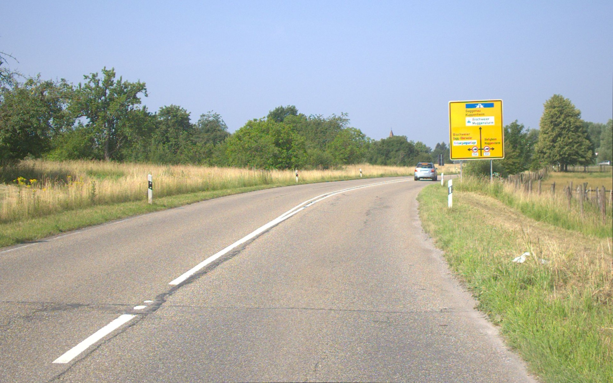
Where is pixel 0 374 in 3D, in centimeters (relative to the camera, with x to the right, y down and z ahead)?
(-221, 135, 794)

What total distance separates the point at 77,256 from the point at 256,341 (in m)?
8.91

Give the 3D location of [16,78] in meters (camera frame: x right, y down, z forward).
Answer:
(-13.15, -4.91, 49.85)

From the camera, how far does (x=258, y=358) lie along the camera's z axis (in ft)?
28.9

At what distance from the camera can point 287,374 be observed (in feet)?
26.8

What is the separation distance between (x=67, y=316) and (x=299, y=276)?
5.06m

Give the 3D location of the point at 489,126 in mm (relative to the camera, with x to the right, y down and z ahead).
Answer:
(10748, -3510, 63477)

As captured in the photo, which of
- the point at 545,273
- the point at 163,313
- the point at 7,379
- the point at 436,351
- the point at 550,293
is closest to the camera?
the point at 7,379

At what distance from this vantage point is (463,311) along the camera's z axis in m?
12.2

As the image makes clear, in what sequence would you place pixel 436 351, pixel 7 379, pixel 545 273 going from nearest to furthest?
pixel 7 379, pixel 436 351, pixel 545 273

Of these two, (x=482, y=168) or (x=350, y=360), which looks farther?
(x=482, y=168)

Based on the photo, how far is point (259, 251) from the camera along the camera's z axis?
64.5ft

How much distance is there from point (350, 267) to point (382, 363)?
331 inches

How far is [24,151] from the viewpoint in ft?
173

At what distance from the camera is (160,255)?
18.2m

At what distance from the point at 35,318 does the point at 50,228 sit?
12.0m

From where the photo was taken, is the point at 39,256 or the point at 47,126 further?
the point at 47,126

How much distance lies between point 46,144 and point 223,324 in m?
42.5

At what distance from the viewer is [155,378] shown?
795 cm

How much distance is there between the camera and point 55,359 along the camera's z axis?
856 centimetres

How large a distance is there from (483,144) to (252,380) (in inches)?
2238

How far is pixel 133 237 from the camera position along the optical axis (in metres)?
22.0

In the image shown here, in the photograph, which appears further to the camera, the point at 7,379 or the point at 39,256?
the point at 39,256
